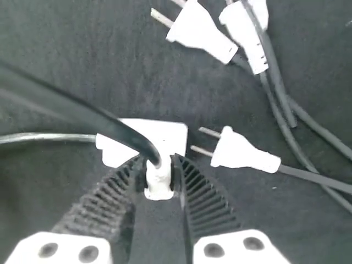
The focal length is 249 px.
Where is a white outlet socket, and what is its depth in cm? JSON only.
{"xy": [169, 135], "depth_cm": 14.7}
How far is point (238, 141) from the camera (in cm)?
15.1
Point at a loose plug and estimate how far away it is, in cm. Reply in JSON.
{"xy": [236, 151], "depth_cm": 15.1}
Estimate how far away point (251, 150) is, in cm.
15.1
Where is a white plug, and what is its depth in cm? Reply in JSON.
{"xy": [158, 184], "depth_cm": 11.9}
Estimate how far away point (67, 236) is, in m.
0.078
